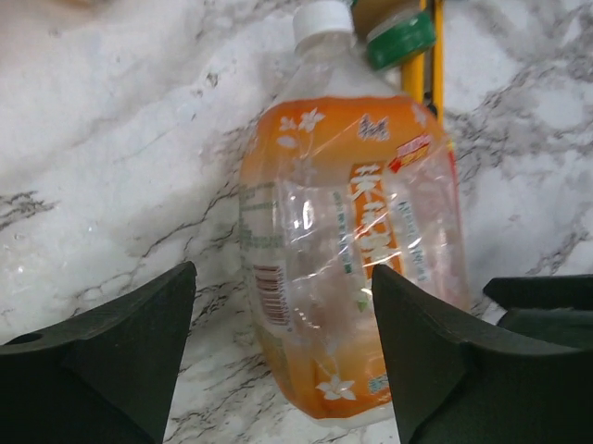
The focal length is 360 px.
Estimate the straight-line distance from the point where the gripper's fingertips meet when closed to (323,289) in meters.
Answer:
0.018

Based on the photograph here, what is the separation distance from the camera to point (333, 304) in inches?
5.98

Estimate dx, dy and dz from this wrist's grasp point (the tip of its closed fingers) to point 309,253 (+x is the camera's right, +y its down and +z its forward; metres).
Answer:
(0.011, -0.008, 0.000)

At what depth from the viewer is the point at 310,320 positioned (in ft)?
0.494

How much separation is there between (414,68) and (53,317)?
0.838ft

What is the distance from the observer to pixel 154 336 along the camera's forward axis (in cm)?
10.6

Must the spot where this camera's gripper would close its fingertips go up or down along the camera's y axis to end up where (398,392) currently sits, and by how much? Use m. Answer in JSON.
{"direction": "down", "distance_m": 0.032}

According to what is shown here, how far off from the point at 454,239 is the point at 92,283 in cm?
17.6

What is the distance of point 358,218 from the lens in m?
0.155

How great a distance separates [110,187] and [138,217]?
0.064 ft

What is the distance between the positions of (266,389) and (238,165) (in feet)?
0.424

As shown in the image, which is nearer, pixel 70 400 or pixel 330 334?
pixel 70 400

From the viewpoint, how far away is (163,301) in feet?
0.373

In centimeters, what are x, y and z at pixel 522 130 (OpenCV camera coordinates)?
(19.3, -8.3, 31.3)

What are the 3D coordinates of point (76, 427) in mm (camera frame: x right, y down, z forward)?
(-44, 40, 72)

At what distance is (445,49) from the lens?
277mm

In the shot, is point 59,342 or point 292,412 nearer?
point 59,342

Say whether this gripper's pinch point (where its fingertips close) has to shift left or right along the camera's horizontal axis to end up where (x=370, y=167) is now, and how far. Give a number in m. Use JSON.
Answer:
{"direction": "right", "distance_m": 0.037}

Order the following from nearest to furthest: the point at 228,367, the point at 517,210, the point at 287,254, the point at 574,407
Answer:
the point at 574,407, the point at 287,254, the point at 228,367, the point at 517,210

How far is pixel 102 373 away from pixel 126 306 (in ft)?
0.073

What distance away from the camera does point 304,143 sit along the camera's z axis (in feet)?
0.493

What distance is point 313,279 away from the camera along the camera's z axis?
15.0cm

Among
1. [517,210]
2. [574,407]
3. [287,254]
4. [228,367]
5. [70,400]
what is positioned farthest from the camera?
[517,210]

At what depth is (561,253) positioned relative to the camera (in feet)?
1.083

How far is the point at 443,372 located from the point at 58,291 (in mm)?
168

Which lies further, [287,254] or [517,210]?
[517,210]

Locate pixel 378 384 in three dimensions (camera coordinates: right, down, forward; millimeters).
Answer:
(34, 68, 155)
